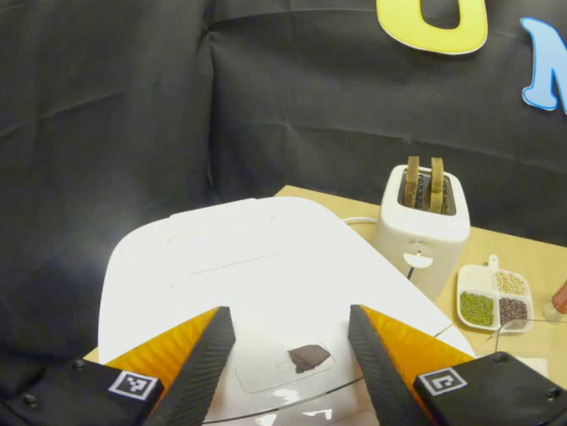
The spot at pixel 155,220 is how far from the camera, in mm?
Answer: 642 mm
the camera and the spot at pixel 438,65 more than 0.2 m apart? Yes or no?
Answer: yes
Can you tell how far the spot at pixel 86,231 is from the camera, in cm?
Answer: 49.8 cm
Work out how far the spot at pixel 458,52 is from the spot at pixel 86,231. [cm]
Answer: 92.0 cm
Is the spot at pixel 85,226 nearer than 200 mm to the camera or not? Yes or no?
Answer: no
